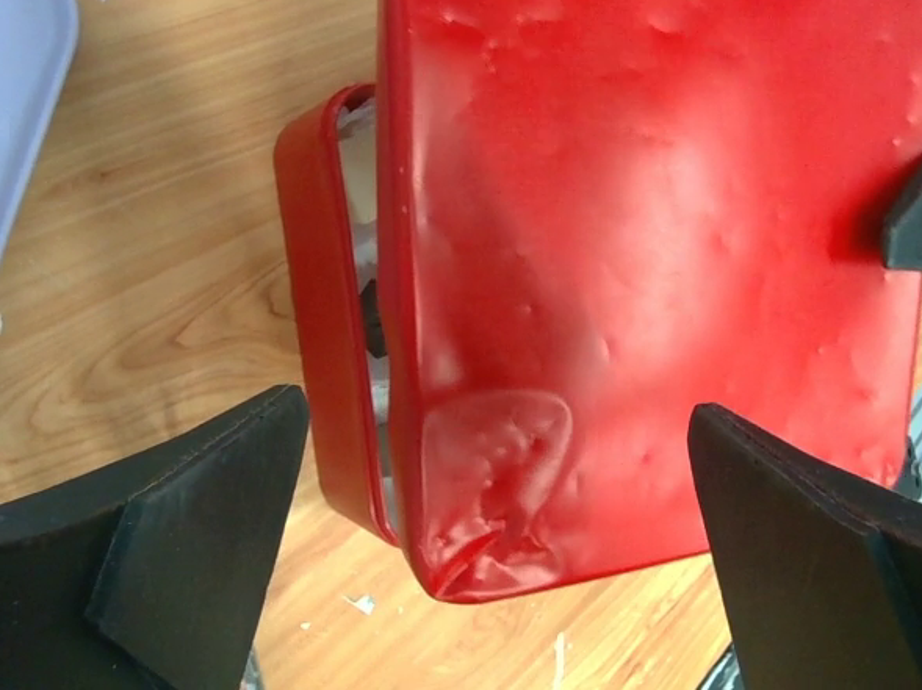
Would the hand remain short of the red lid at (662, 96) following a 130 mm forward move along its axis? Yes or no?
=> no
lateral offset of the red lid at (662, 96) from the gripper fingers, in mm?
=> right 43
